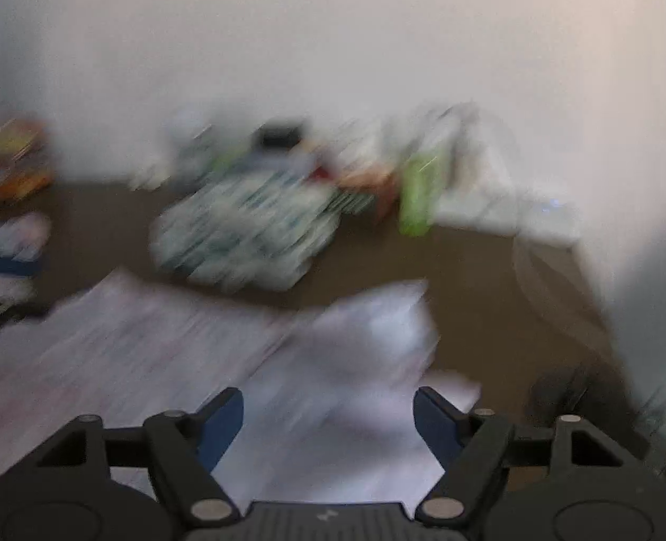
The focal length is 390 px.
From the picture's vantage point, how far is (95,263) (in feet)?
1.292

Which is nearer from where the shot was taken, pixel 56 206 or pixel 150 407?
pixel 150 407

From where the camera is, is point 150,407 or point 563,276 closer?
point 150,407

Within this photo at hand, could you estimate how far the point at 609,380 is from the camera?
0.671ft

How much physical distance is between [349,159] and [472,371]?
0.297m

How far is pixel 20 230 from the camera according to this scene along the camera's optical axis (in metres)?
0.412

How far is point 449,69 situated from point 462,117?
0.207 ft

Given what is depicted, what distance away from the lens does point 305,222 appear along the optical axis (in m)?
0.363

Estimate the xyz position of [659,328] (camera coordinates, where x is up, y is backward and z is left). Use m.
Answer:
(-0.079, -0.463, -0.518)

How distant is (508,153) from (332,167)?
0.222 m

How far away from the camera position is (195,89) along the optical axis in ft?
1.814

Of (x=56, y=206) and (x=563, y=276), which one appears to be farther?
(x=56, y=206)

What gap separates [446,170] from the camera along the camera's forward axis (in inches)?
16.83

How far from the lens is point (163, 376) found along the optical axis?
0.237 m

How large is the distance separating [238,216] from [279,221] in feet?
0.126

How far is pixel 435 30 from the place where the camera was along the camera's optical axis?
0.407m

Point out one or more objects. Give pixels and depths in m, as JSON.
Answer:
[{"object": "green bottle", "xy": [416, 195], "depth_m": 0.429}]

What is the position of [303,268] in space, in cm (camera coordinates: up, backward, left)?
(0.2, -35.1, 2.6)
